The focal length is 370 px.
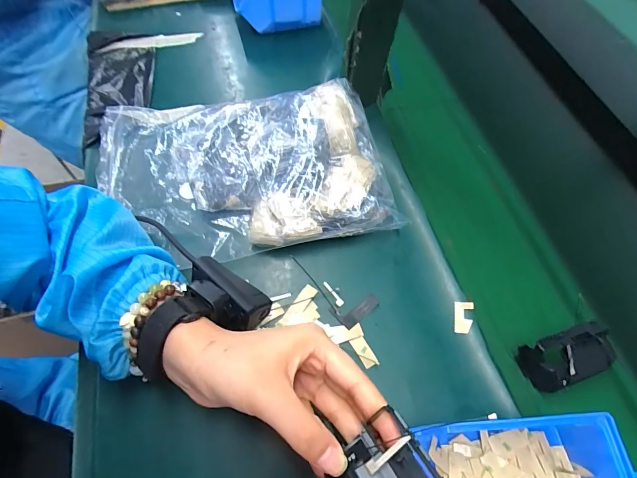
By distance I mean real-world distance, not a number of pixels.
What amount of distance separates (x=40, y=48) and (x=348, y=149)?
701 mm

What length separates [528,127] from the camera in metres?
0.859

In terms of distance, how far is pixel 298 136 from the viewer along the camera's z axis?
404 millimetres

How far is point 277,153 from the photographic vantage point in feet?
1.312

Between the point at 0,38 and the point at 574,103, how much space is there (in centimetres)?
114.7

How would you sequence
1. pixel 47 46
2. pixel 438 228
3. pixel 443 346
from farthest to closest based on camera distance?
pixel 47 46
pixel 438 228
pixel 443 346

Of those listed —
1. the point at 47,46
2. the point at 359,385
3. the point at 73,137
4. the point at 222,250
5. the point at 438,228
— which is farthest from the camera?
the point at 73,137

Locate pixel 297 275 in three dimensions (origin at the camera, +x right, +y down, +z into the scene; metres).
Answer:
(-0.021, 0.037, 0.370)

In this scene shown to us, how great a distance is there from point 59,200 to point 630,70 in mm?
939

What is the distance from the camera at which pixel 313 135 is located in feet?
1.284

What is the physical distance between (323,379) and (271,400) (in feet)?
0.204

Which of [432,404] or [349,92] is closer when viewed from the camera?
[432,404]

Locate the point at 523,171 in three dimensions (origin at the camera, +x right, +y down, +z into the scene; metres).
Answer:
(0.520, -0.171, 0.927)

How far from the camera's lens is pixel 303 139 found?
39.8 cm

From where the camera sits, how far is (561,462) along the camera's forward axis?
28.9 centimetres

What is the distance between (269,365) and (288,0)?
0.513m

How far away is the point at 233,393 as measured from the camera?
0.215 meters

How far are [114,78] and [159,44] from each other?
0.090 metres

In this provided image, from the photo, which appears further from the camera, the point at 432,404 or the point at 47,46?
the point at 47,46

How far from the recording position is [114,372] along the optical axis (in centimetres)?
27.4

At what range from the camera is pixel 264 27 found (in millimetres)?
565

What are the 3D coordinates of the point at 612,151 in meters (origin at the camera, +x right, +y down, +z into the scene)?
(0.633, -0.188, 0.790)

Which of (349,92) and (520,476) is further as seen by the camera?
(349,92)
